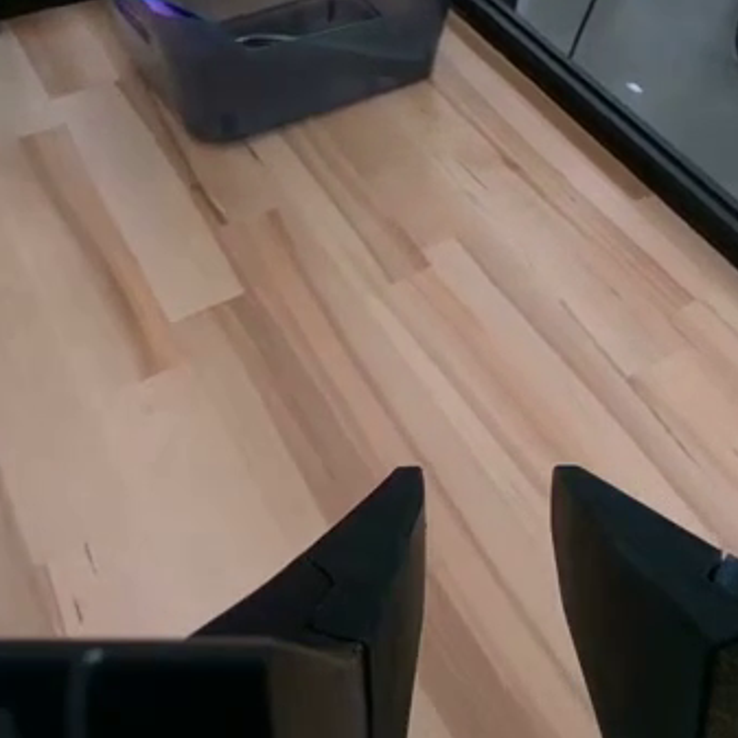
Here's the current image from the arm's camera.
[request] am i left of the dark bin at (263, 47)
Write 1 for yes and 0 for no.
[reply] 0
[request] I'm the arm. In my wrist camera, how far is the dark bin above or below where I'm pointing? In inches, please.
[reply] up by 3.5 inches
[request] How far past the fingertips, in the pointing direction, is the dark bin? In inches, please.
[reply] about 14.0 inches
